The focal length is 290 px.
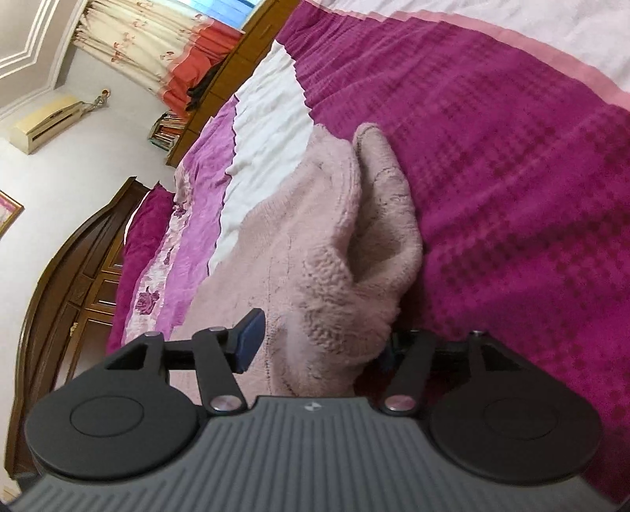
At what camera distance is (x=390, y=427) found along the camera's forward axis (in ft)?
0.16

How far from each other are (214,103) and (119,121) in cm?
115.9

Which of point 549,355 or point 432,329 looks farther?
point 432,329

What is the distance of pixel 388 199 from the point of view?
0.478ft

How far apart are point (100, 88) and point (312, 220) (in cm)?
334.6

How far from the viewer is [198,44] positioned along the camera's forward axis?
191.8 cm

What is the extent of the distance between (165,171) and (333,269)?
276.6 cm

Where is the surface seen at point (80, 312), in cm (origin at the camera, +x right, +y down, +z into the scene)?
(-120.2, 33.9, 112.5)

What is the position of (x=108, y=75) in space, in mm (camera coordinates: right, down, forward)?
(-2095, -1732, 2042)

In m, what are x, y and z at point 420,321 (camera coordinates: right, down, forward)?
(0.046, 0.032, 0.118)

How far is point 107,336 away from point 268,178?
49.05 inches

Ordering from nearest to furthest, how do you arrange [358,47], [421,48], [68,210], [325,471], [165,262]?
[325,471] < [421,48] < [358,47] < [165,262] < [68,210]

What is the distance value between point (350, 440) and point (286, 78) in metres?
0.72

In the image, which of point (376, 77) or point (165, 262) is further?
point (165, 262)

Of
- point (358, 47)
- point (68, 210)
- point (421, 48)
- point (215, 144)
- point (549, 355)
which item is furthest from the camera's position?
point (68, 210)

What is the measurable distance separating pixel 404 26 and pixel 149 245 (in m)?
1.28

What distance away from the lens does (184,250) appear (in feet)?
2.64

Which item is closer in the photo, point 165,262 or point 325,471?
point 325,471

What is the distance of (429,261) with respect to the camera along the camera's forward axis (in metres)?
0.13

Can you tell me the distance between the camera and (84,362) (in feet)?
3.08

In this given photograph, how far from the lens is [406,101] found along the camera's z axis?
0.19 metres

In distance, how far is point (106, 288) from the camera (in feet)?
4.12

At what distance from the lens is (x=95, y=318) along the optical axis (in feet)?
3.65
